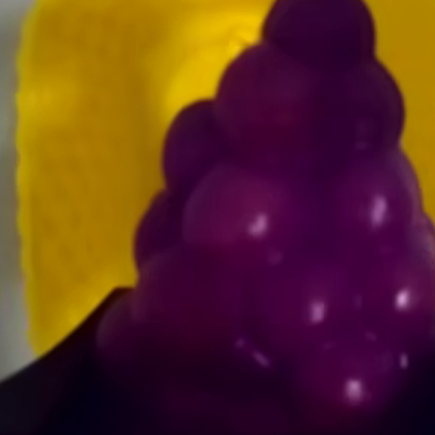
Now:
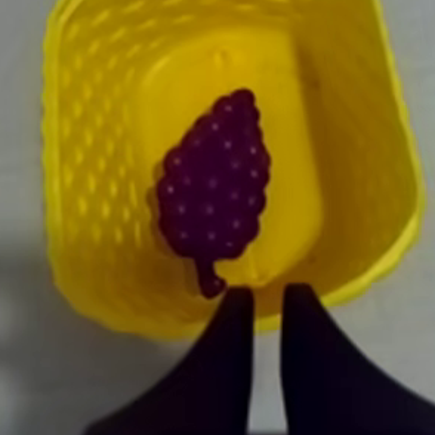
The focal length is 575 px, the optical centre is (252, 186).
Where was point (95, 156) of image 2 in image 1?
[78, 178]
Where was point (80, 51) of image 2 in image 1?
[64, 49]
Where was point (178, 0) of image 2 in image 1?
out of view
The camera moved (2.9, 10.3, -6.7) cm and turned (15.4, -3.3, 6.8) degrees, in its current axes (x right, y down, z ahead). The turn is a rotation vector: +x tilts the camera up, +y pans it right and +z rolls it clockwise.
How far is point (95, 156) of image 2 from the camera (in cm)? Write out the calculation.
In image 1: (78, 178)
Lens distortion: too large to triangulate
Estimated depth ≈ 35.2 cm
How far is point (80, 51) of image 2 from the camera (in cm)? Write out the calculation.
In image 1: (64, 49)
Lens distortion: too large to triangulate
Estimated depth ≈ 34.6 cm
